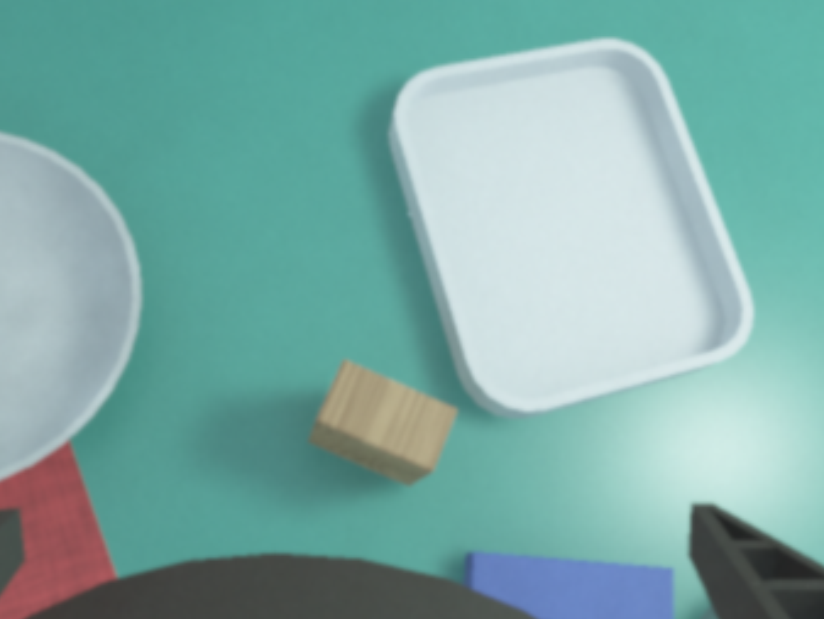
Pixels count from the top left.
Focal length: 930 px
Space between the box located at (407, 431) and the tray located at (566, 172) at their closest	2.3 cm
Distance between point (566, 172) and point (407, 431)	16.0 cm
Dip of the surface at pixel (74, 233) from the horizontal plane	39 degrees
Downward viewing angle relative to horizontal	72 degrees
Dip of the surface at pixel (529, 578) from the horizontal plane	0 degrees
